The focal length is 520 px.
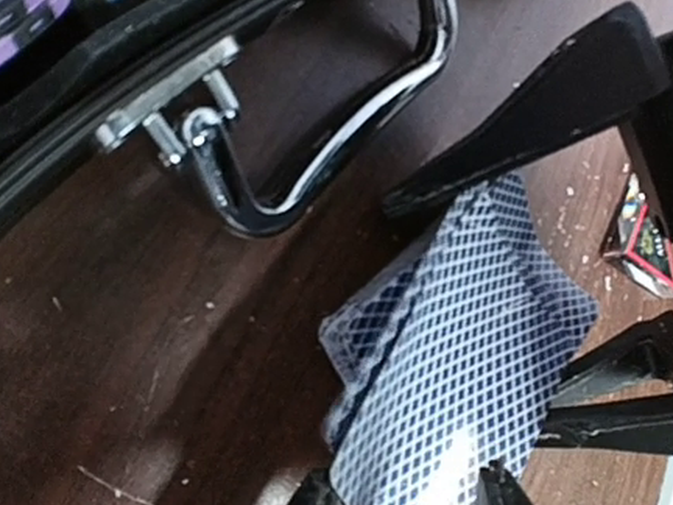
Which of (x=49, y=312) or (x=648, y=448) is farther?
(x=648, y=448)

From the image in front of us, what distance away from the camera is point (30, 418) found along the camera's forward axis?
0.296 feet

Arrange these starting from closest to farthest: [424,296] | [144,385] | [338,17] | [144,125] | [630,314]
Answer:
[144,125]
[144,385]
[424,296]
[338,17]
[630,314]

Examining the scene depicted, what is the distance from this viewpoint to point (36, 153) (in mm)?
68

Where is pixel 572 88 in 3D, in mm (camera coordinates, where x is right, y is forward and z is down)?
(49, 97, -34)

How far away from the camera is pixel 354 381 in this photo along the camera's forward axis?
0.398 ft

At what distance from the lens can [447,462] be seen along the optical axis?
11.4 centimetres

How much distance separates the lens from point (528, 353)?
13.7cm

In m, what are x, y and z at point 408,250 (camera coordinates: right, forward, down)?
(0.019, 0.138, -0.001)

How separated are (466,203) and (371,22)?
0.066 metres

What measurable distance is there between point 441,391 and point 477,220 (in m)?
0.048

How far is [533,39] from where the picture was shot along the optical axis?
0.204 metres

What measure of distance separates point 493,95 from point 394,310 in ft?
0.328

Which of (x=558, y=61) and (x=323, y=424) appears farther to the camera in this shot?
(x=323, y=424)

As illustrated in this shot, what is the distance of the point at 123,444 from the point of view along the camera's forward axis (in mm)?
100

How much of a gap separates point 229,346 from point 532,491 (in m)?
0.122

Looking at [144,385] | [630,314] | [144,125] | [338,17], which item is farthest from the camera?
[630,314]

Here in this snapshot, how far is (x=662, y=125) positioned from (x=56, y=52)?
0.147 m

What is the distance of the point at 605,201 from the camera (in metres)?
0.216

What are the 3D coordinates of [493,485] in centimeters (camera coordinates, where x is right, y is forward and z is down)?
(2.6, 8.2, 4.1)

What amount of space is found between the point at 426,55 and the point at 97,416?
0.132 meters

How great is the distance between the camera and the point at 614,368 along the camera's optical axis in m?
0.150

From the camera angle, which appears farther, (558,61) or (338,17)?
(338,17)
